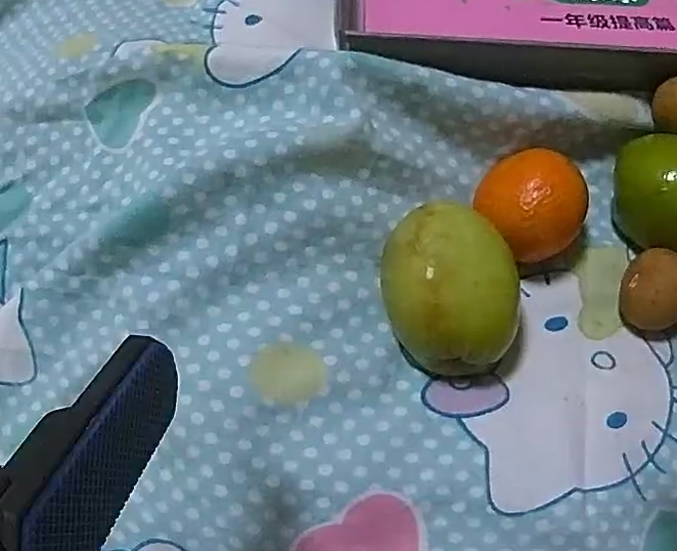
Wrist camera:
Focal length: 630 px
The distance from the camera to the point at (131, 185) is 20 centimeters.
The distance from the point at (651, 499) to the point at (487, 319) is 8 centimeters.
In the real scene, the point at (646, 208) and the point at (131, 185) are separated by 17 centimeters, point to point.
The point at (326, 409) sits 18 centimeters from the camera.
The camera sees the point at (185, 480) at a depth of 17 centimeters.
